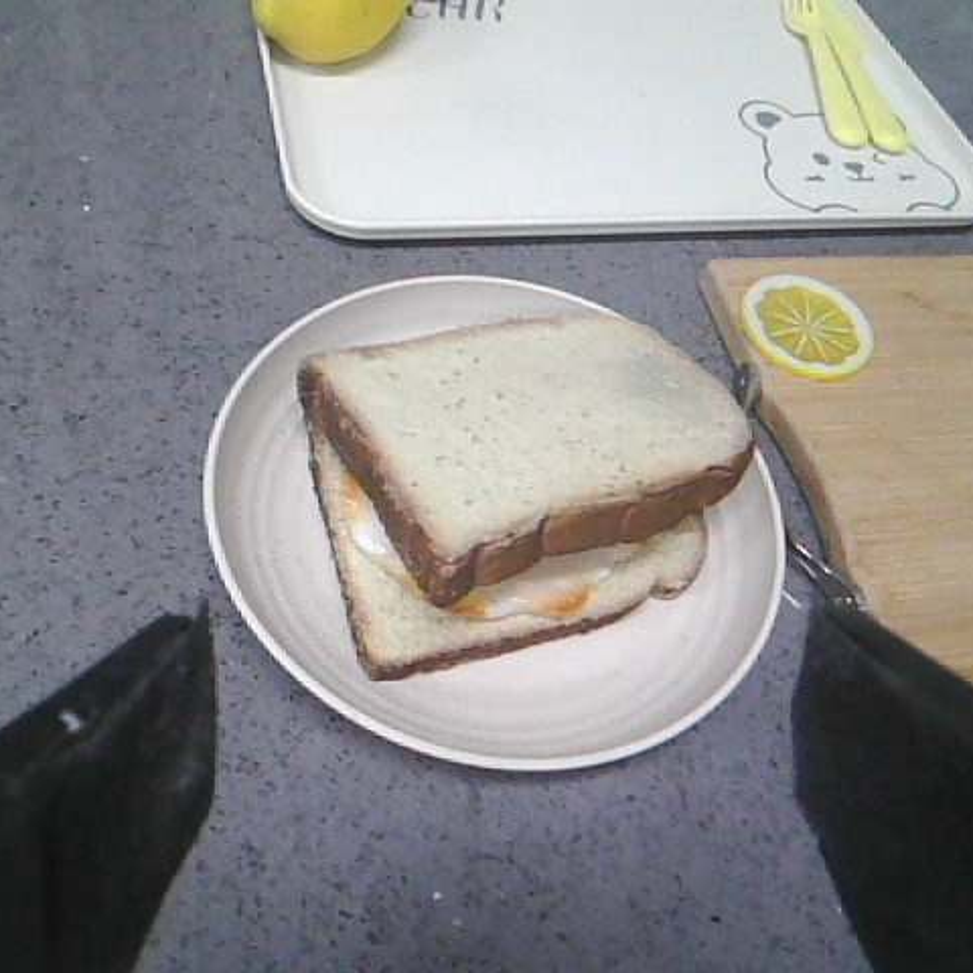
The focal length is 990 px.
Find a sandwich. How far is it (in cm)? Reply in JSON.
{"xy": [463, 588], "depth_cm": 28.8}
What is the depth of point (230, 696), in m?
0.30
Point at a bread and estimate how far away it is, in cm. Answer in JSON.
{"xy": [521, 434], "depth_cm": 32.0}
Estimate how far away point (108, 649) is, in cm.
30.6
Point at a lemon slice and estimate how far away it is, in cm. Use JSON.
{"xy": [805, 327], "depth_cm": 43.1}
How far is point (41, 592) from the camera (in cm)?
31.2
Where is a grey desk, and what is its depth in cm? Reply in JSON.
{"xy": [37, 305], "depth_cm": 38.1}
